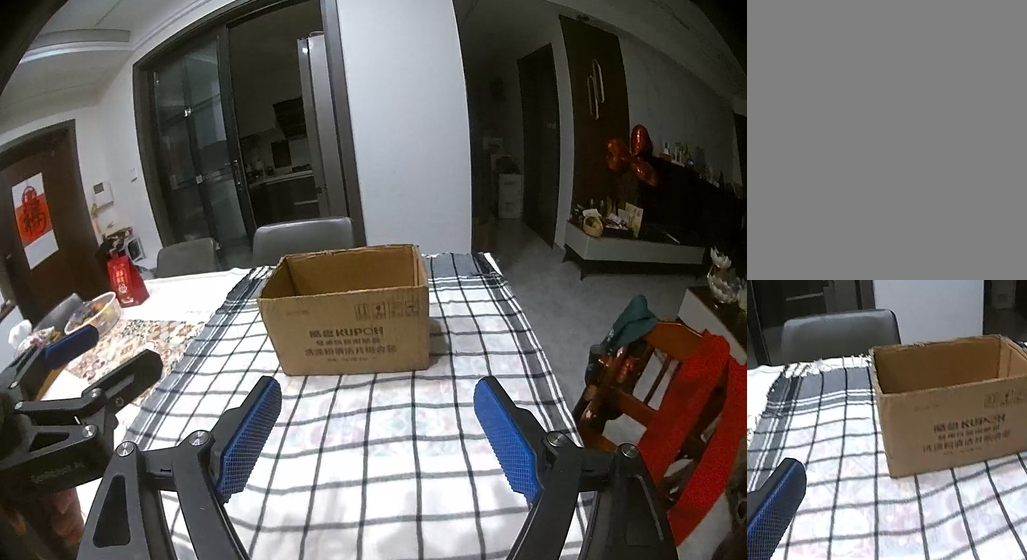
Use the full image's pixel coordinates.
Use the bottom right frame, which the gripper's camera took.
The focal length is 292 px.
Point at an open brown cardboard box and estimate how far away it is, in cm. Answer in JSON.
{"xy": [959, 402], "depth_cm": 37.4}
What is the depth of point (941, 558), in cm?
30.5
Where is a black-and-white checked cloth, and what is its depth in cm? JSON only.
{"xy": [905, 528], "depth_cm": 34.6}
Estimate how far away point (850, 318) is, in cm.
85.0
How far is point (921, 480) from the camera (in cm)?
42.1
